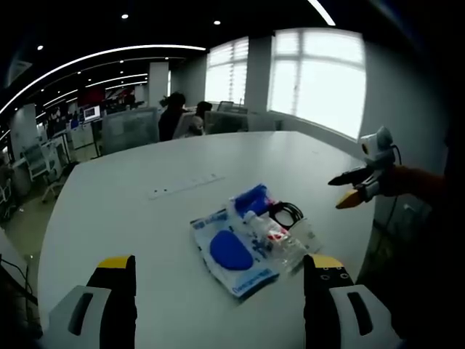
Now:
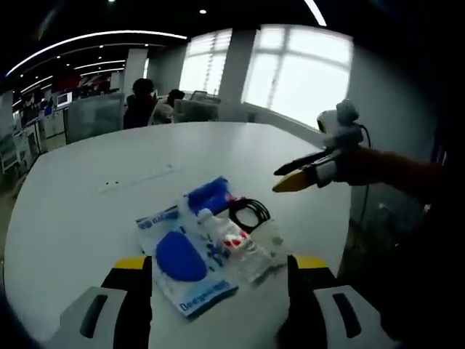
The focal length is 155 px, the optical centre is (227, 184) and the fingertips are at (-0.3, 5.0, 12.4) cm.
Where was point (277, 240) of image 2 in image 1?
[310, 234]
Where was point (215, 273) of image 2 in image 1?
[260, 263]
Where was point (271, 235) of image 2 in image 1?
[305, 231]
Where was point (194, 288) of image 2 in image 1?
[243, 275]
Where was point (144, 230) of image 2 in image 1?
[198, 229]
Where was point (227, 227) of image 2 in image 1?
[269, 225]
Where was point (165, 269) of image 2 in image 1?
[218, 260]
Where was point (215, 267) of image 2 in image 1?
[260, 258]
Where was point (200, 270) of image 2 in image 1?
[247, 260]
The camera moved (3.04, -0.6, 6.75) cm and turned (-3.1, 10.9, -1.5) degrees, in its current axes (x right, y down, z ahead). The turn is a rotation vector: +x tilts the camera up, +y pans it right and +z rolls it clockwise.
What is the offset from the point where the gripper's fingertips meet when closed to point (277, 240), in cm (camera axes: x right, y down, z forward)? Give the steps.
Match in image 1: (310, 234)
Lens distortion: too large to triangulate
Depth ≈ 27.8 cm
Right of the camera ≈ 10.0 cm
Down from the camera ≈ 11.0 cm
Offset = (right, down, depth) - fingertips = (10.0, 11.0, 27.8) - (-0.3, 5.0, 12.4) = (10.3, 6.0, 15.4) cm
Would closing now pinch that exact spot? no
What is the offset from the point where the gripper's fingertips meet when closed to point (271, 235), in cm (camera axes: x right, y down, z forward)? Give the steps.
Match in image 1: (305, 231)
Lens distortion: too large to triangulate
Depth ≈ 28.6 cm
Right of the camera ≈ 8.8 cm
Down from the camera ≈ 10.1 cm
Offset = (right, down, depth) - fingertips = (8.8, 10.1, 28.6) - (-0.3, 5.0, 12.4) = (9.1, 5.1, 16.2) cm
Would closing now pinch that exact spot? no
